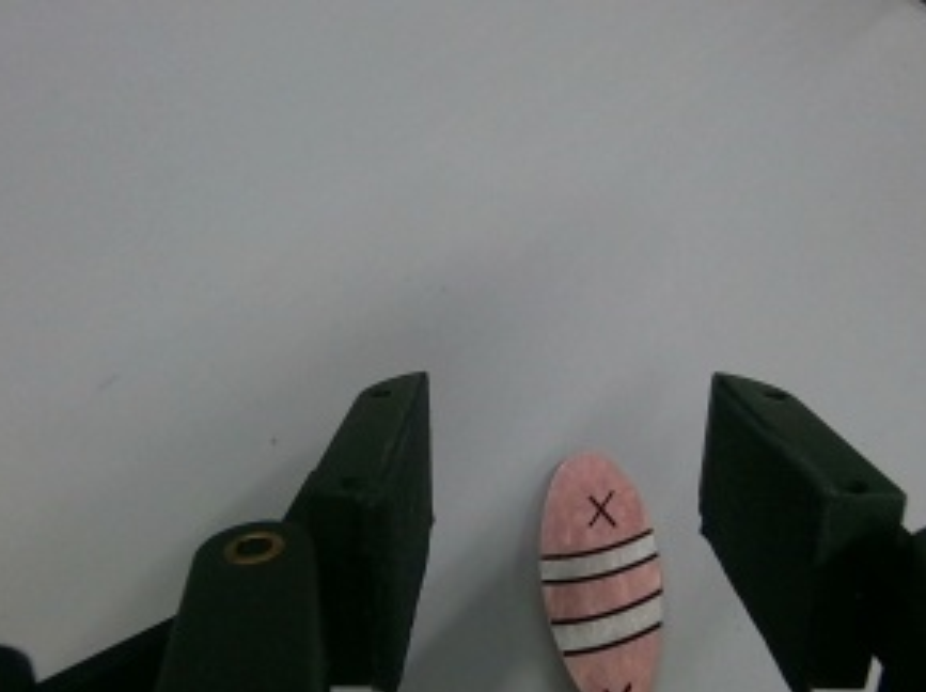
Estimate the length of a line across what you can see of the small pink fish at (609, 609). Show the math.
True size ≈ 2.1 cm
Edge pixels: (550, 612), (659, 607)
Apparent size = √((659 - 550)² + (612 - 607)²) = 109 px
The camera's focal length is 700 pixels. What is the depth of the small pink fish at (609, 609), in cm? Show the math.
Depth = focal length × true size / apparent size = 700 × 2.1 / 109 = 13.5 cm
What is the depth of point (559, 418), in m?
0.155
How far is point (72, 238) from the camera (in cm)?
16.7
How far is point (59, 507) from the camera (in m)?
0.138
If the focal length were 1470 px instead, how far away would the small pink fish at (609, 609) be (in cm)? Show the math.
Depth = focal length × true size / apparent size = 1470 × 2.1 / 109 = 28.3 cm
